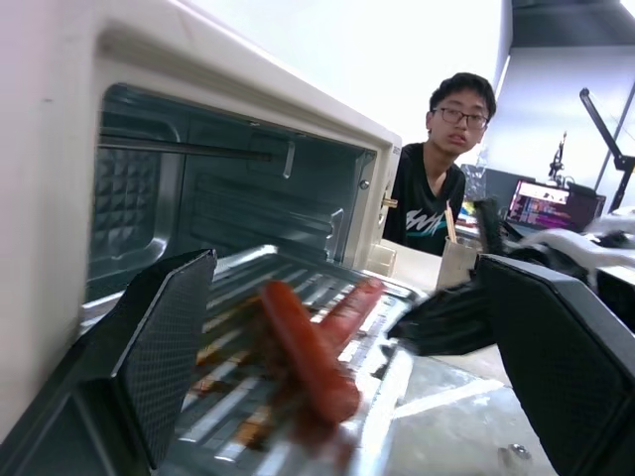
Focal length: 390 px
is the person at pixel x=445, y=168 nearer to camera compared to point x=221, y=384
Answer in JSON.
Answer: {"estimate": false}
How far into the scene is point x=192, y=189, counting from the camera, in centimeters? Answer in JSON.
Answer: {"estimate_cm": 41}
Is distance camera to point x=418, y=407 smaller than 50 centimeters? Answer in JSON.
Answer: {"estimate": true}
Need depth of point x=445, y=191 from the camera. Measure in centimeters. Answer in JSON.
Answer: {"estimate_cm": 118}
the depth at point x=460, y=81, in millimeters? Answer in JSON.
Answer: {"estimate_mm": 1013}
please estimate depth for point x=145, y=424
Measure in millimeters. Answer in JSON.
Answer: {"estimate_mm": 64}
